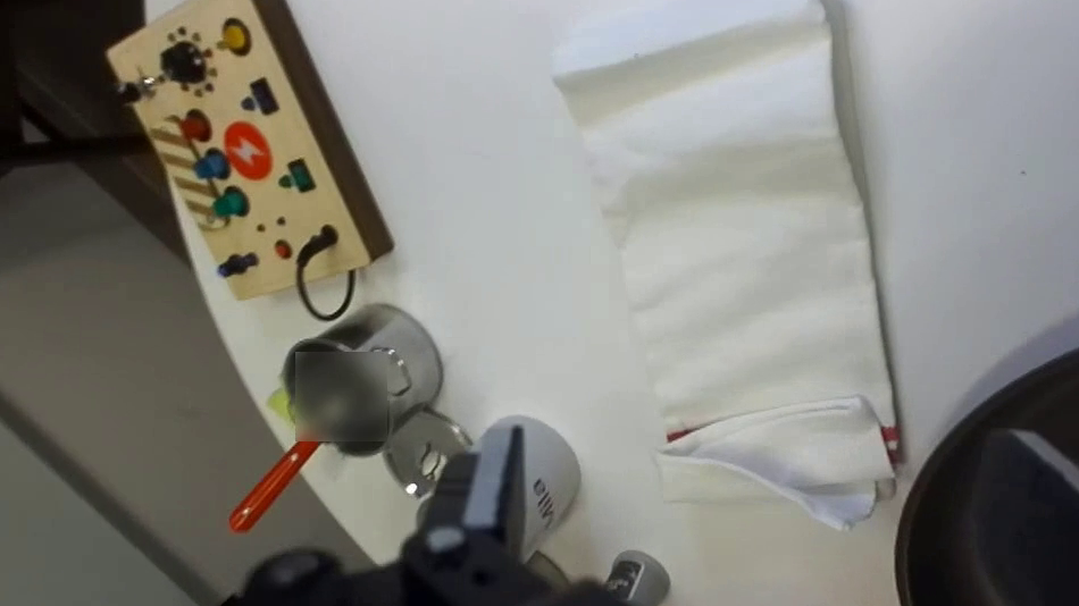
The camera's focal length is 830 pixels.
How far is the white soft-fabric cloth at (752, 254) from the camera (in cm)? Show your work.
Real size ≈ 14.1 cm
Endpoints: (624, 274), (868, 237)
Size in pixels = √((868 - 624)² + (274 - 237)²) = 247 px
Depth = focal length · real size / size in pixels = 830 · 14.1 / 247 = 47.4 cm
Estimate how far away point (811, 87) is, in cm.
41.5
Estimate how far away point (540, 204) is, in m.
0.520
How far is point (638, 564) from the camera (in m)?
0.610
